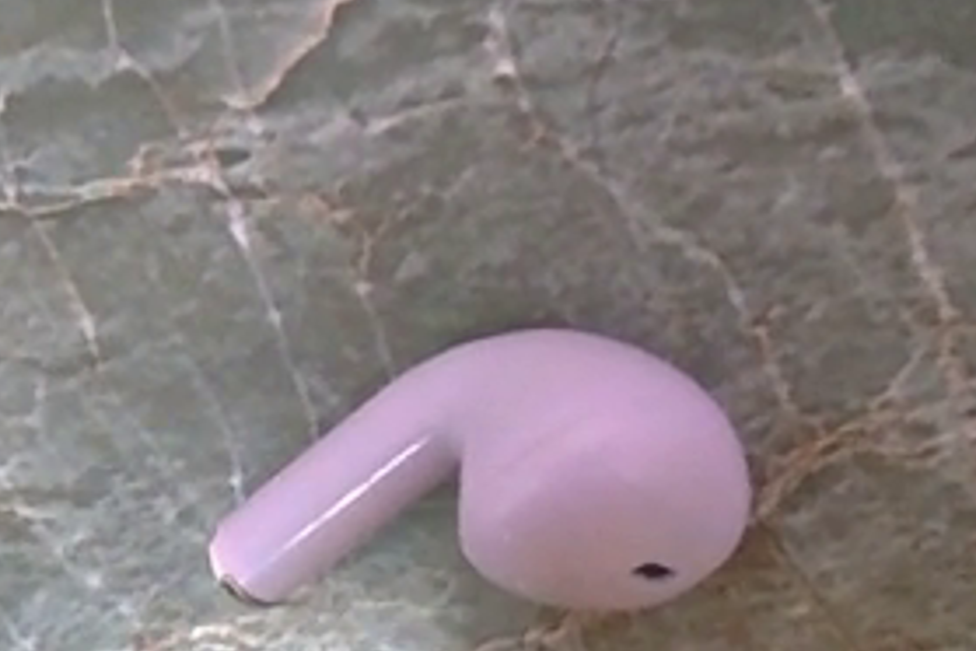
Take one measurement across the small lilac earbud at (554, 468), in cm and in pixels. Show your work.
True size: about 2.7 cm
Edges: (289, 465), (747, 471)
Size in the image = sqrt((747 - 289)^2 + (471 - 465)^2) = 458 px
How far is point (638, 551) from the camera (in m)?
0.073
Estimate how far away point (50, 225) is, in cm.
8.2
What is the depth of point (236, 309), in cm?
8.2
